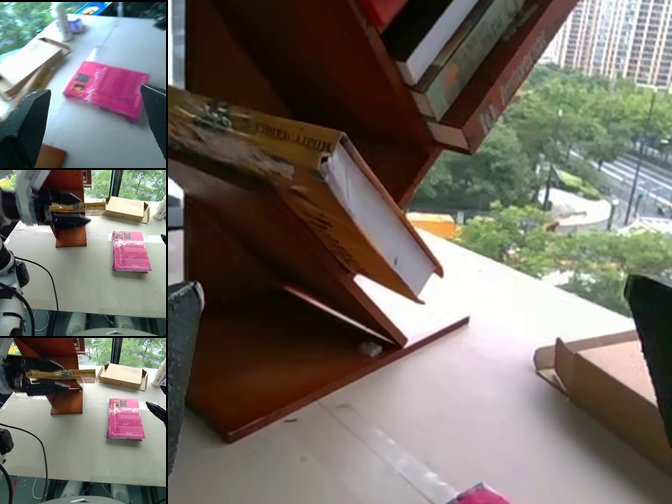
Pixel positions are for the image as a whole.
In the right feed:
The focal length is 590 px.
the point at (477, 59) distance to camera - 14.2 inches
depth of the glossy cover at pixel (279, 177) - 12.4 inches
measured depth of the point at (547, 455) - 16.9 inches
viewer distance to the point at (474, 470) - 15.9 inches
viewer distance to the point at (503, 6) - 14.1 inches
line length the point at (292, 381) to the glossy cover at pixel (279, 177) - 7.9 inches
